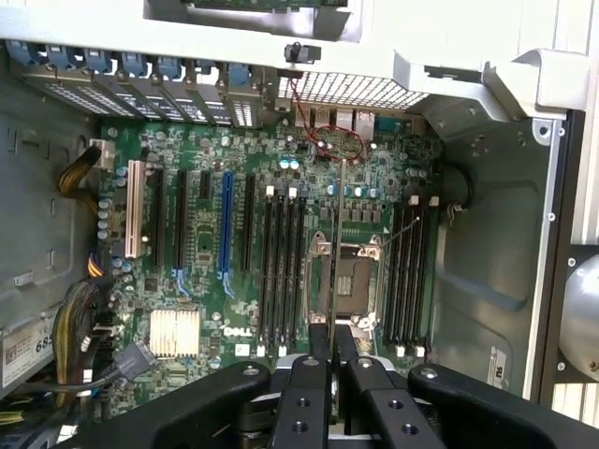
[INFO] deeper of the processor socket located at (351, 282) and point (100, 39): The processor socket located at (351, 282).
[INFO] point (430, 228) distance from lens: 363 millimeters.
[INFO] point (36, 166) distance from lens: 251 millimeters.
[INFO] point (227, 310) z-depth: 350 millimeters.
[INFO] point (423, 129) observed depth: 357 millimeters.
[INFO] point (188, 81) z distance from camera: 227 millimeters.
[INFO] point-to-point distance point (423, 129)–point (297, 236): 161 millimeters.
[INFO] point (297, 236) depth: 348 millimeters.
